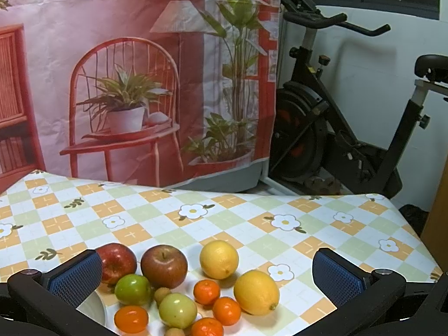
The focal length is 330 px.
Q1. Am I right that the darker red apple @ x=162, y=264 is wider than 130 mm? Answer yes or no.
A1. No

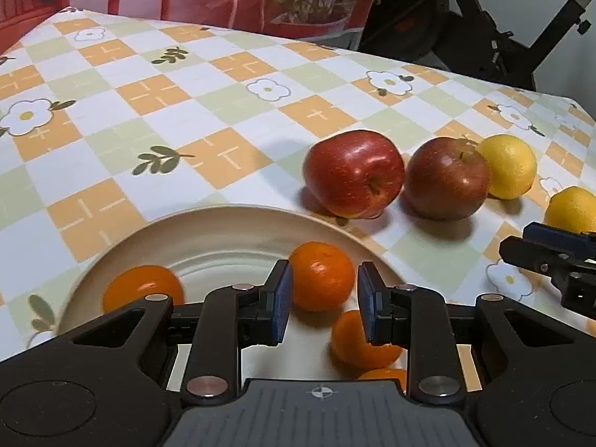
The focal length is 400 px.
Q2. Am I right that the brighter red apple @ x=352, y=171 is wider than 99 mm? Answer yes or no.
A2. No

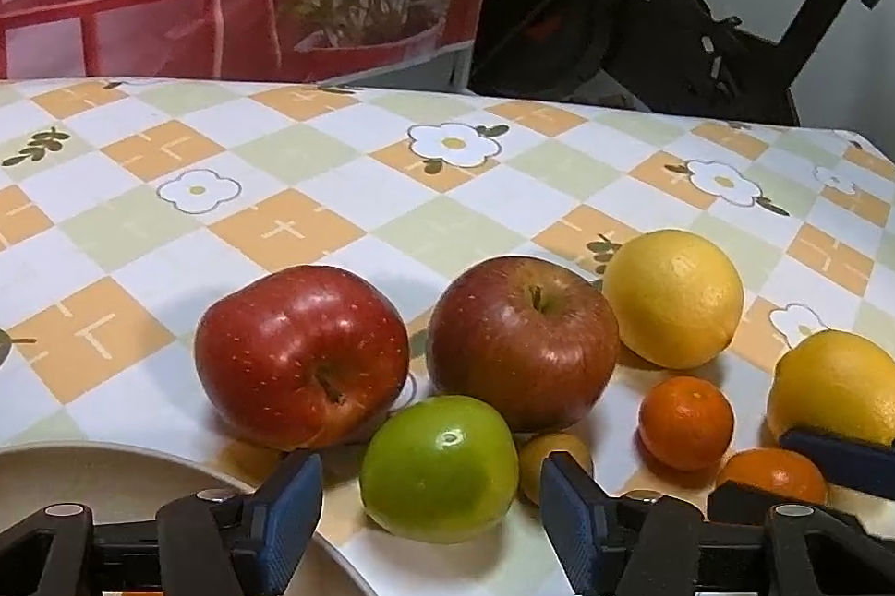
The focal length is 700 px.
Q3. Am I right that the green round fruit is wider than 20 mm? Answer yes or no.
A3. Yes

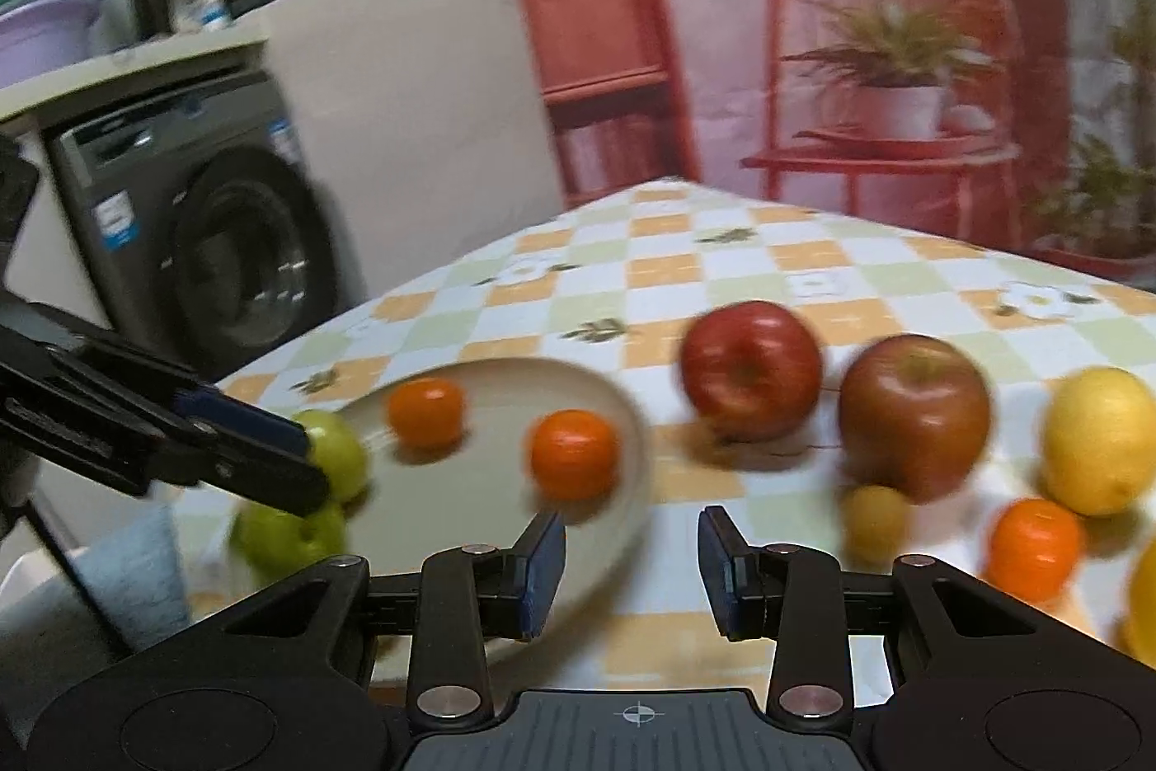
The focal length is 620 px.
Q4. Am I right that the small orange @ x=570, y=446 is wider than 20 mm? Answer yes or no.
A4. Yes

